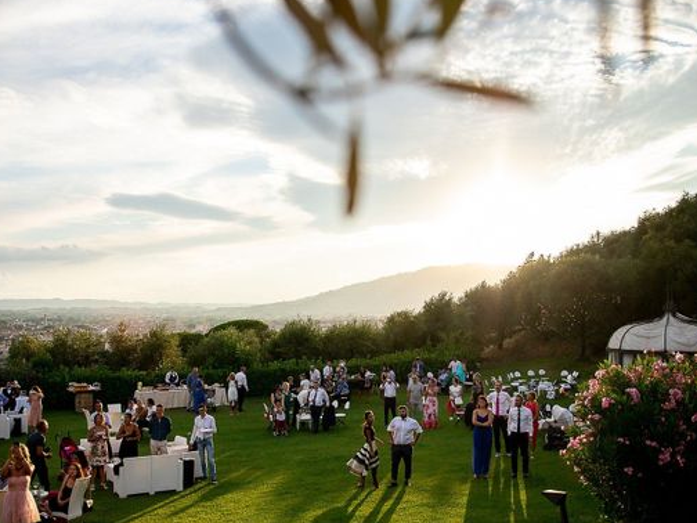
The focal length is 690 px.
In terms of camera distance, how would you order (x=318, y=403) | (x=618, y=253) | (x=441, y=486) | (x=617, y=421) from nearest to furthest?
(x=617, y=421), (x=441, y=486), (x=318, y=403), (x=618, y=253)

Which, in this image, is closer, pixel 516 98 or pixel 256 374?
pixel 516 98

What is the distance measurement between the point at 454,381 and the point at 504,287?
23326 millimetres

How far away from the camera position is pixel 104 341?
39.3 m

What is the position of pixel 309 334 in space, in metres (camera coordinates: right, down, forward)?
(-2.21, 4.05, 38.55)

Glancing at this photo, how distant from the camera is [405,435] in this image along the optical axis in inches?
512

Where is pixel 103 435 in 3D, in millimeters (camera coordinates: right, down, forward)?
(-5007, 3541, 13899)

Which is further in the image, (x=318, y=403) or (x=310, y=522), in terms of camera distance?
(x=318, y=403)

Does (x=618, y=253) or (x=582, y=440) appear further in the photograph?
(x=618, y=253)

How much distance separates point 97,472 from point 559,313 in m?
29.8

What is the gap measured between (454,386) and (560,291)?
60.3 feet

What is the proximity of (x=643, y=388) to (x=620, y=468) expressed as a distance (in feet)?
3.60

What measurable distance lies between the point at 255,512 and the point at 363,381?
18019mm

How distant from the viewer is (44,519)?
33.4 feet

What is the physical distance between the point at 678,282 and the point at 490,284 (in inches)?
587

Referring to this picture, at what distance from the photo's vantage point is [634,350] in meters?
25.5

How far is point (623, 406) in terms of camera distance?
9.14 meters

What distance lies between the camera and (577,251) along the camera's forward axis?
2057 inches

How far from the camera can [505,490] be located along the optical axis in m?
12.8

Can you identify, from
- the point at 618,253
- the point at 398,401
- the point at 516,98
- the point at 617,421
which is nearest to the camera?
the point at 516,98

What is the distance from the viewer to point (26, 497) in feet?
31.6

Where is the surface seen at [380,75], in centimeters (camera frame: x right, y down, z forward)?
(4, -21, 77)

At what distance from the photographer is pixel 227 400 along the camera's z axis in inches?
1053
